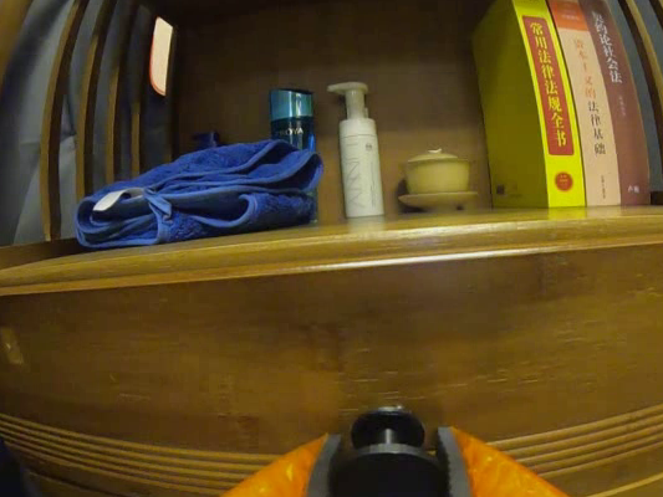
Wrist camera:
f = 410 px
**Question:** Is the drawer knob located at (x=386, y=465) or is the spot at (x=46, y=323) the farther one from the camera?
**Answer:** spot at (x=46, y=323)

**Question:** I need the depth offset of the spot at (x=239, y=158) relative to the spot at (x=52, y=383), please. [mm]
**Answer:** 153

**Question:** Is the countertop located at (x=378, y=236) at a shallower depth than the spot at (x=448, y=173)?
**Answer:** Yes

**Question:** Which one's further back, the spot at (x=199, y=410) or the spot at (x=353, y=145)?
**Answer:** spot at (x=353, y=145)

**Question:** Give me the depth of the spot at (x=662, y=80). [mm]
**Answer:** 258

